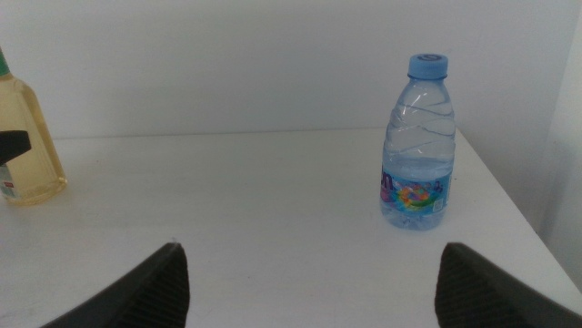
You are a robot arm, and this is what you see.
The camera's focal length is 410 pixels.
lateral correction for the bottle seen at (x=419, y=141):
right
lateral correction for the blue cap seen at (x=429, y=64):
right
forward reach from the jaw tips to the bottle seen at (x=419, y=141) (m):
0.25
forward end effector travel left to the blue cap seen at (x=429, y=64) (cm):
24
